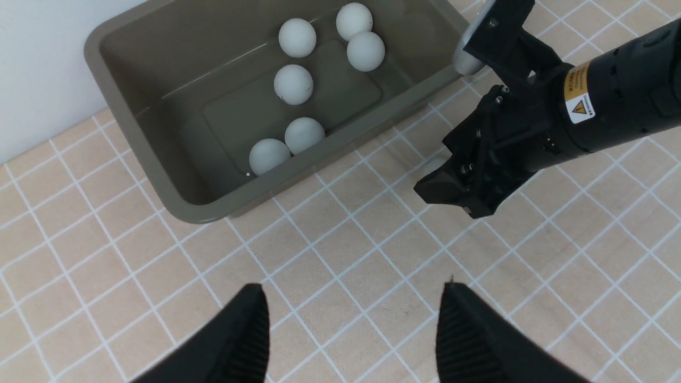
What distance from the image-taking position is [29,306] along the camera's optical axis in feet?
1.411

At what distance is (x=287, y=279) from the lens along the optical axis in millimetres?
436

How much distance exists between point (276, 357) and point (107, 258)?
0.183 m

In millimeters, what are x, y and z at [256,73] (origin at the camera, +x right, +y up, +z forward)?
(-93, 135, 523)

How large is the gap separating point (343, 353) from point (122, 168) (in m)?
0.285

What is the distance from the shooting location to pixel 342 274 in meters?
0.437

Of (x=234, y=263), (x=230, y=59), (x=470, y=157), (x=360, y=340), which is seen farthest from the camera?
(x=230, y=59)

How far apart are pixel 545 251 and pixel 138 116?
0.382m

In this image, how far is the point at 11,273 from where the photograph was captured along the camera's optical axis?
1.451 ft

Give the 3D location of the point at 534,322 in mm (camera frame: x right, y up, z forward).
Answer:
(166, -107, 417)

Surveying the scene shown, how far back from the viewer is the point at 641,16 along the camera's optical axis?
0.549m

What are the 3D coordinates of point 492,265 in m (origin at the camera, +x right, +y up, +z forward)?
(0.136, -0.061, 0.438)

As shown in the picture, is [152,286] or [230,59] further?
[230,59]

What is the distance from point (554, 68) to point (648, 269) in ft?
0.759

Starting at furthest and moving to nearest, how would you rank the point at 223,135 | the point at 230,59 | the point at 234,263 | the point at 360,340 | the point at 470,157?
the point at 230,59 > the point at 223,135 > the point at 234,263 > the point at 360,340 > the point at 470,157

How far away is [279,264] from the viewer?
441 mm

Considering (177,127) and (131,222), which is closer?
(131,222)

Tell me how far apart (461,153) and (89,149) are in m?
0.373

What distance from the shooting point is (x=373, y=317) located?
0.421 m

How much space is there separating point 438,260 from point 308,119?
0.181 meters

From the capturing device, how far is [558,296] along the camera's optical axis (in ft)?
1.395

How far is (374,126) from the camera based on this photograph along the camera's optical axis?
0.393 metres

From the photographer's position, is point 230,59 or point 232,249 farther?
point 230,59
